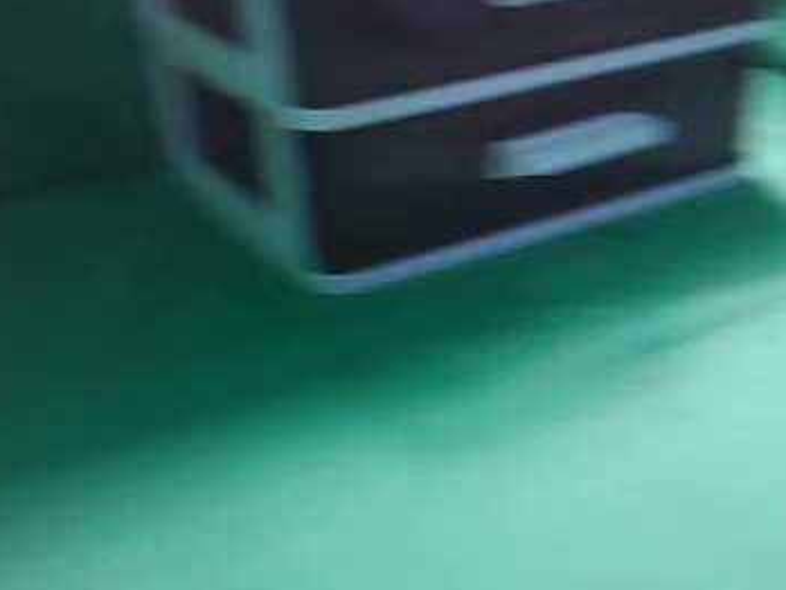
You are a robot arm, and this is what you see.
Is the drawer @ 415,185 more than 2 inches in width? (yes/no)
yes
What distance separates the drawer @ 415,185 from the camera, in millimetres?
Roughly 617 millimetres.
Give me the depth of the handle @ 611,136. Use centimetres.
66.5 centimetres or so.
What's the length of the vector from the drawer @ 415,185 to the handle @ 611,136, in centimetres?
Roughly 13.3 centimetres in a straight line.
